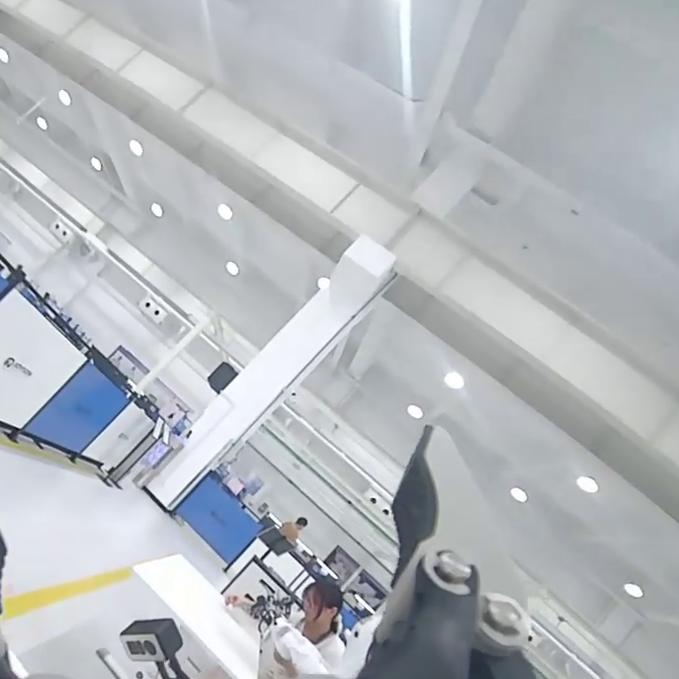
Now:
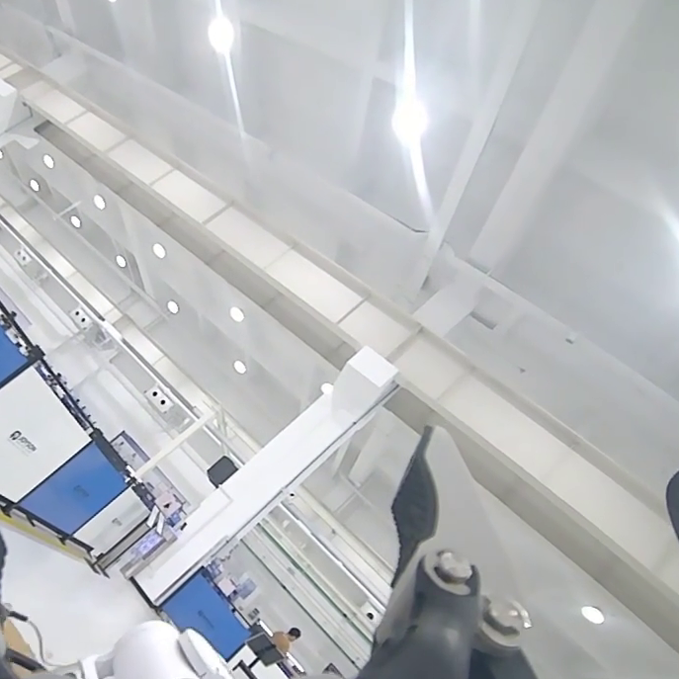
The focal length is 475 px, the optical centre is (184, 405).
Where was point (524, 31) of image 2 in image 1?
out of view
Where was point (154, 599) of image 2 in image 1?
[167, 504]
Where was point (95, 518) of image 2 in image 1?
[101, 434]
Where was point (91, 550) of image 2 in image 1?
[101, 465]
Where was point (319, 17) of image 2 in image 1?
out of view
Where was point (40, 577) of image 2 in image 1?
[54, 498]
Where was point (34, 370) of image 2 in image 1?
[18, 293]
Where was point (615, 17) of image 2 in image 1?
out of view
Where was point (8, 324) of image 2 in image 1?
out of view
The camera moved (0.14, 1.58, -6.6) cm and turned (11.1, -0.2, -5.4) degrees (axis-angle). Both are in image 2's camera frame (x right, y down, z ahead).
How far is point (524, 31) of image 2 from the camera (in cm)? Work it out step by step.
Same point in image 1: out of view, so can't triangulate
Estimated depth ≈ 314.6 cm
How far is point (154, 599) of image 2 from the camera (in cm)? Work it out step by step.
Same point in image 1: (167, 504)
Lens distortion: small
Corrected for the turn = (167, 504) rotated by (-11.1, 0.2, 5.4) degrees = (153, 603)
Shift in y = 603 - 599 = 4 px, too small to triangulate
Estimated depth ≈ 639.0 cm
